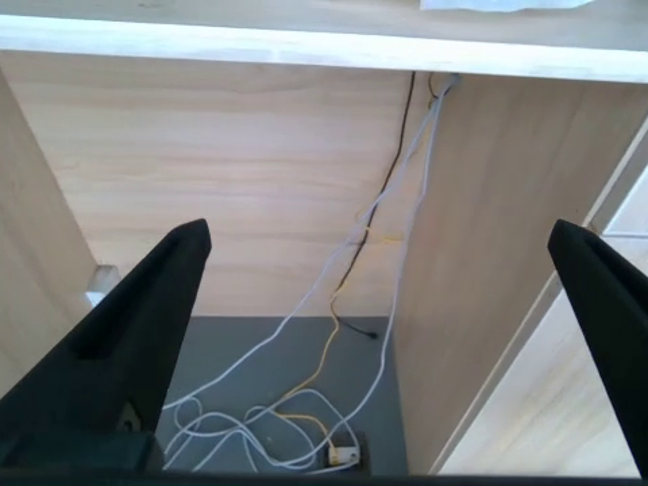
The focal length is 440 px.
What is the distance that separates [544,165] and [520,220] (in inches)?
2.78

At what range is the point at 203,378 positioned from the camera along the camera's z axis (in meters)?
1.125

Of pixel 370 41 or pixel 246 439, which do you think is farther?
pixel 246 439

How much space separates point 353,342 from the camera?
3.880 feet

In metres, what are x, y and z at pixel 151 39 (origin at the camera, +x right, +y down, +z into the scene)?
(-0.099, -0.117, 0.267)

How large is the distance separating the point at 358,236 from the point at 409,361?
306 mm

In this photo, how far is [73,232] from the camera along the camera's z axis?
3.266 feet

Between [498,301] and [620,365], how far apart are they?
0.475 metres

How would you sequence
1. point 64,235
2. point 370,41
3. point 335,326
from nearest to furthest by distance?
point 370,41, point 64,235, point 335,326

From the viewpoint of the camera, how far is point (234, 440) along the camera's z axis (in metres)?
1.041

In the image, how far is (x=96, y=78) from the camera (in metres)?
0.783

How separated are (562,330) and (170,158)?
2.448 ft

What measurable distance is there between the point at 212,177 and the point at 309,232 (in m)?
0.243

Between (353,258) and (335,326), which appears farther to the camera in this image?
(335,326)

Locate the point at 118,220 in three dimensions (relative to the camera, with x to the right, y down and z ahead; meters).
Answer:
(-0.453, -0.047, 1.013)

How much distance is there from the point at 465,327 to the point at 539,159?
29.8cm

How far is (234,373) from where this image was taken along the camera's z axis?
3.717ft

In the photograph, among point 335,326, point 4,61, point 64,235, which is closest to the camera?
point 4,61

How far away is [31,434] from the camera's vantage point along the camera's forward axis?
2.71 inches

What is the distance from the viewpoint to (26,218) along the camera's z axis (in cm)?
84.6

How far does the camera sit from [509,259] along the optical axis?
0.514 m

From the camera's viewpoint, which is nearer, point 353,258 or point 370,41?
point 370,41

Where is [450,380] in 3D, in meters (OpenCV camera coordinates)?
(0.207, 0.227, 0.724)
